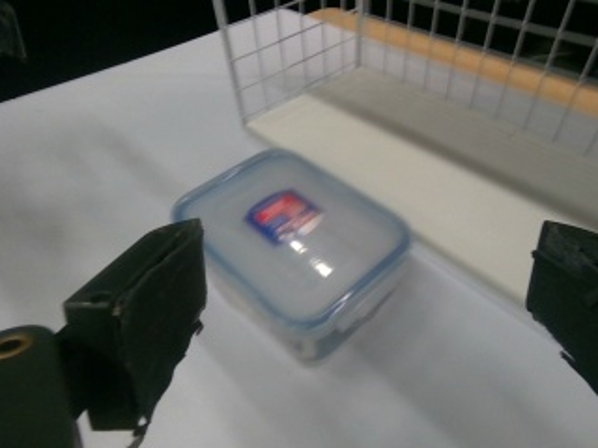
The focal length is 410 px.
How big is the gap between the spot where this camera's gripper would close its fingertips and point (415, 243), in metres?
0.17

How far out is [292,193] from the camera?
0.788 ft

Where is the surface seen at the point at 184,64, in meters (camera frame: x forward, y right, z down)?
(0.496, -0.137, -0.192)

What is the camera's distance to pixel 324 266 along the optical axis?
20.2 centimetres

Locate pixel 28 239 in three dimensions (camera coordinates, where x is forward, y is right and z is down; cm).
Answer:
(30.5, -19.4, 1.2)

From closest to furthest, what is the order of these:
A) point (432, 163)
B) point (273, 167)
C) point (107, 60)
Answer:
point (273, 167) → point (432, 163) → point (107, 60)

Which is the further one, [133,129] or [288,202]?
[133,129]

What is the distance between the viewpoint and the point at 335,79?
1.357 feet

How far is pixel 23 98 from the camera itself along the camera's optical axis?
465 millimetres

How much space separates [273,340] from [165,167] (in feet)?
0.64

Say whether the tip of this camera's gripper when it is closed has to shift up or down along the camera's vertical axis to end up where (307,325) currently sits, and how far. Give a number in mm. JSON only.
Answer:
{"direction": "down", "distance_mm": 39}

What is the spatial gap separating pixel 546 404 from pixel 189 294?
0.20 meters

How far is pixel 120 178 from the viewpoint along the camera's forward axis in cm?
34.7

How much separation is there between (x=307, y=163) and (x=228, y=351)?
0.404 feet

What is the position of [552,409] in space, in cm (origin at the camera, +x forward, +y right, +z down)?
(19.0, 12.4, 9.1)

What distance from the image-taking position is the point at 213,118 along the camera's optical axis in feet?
1.32

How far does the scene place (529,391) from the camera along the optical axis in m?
0.20

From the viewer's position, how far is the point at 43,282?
27.5cm

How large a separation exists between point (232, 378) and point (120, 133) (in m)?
0.28

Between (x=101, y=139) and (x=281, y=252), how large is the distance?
0.882 feet

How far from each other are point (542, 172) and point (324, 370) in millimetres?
216

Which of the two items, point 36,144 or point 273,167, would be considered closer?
point 273,167

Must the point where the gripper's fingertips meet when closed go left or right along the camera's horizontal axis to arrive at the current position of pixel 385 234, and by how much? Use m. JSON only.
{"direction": "right", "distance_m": 0.030}

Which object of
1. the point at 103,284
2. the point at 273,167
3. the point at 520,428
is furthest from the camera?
the point at 273,167

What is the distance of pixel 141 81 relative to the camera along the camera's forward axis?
18.56 inches

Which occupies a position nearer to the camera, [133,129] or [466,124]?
[466,124]

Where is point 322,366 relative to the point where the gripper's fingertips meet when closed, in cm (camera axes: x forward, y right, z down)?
(10.6, -0.4, 7.0)
